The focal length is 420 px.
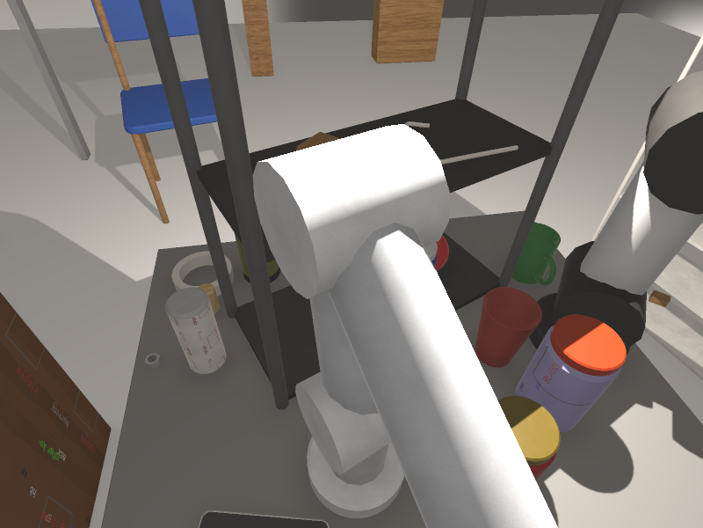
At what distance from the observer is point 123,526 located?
1.531 ft

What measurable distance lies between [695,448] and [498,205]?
1.63 m

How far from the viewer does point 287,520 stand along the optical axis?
0.47 m

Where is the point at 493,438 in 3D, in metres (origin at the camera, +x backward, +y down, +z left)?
(-0.225, 0.094, -0.076)

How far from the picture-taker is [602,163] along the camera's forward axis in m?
2.38

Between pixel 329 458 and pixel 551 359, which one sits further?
pixel 551 359

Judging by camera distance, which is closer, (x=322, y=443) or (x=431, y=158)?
(x=431, y=158)

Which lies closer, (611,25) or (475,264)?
(611,25)

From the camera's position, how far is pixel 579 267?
0.59 metres

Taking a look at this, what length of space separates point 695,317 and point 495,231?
49.00 inches

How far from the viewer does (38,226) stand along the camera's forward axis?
6.109ft

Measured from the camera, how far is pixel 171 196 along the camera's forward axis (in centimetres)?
205.1

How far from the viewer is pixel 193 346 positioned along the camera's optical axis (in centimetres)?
55.6

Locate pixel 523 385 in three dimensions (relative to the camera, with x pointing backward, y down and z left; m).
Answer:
(-0.559, 0.162, -0.229)

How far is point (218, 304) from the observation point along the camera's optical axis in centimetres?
68.9

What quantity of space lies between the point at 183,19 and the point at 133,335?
1310mm

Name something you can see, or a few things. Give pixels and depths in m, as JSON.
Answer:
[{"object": "mug", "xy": [538, 256], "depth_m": 0.710}, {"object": "can", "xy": [196, 329], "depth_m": 0.536}, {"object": "nut", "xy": [155, 363], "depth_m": 0.608}, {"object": "jar", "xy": [573, 368], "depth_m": 0.469}]

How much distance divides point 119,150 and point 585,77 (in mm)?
2484
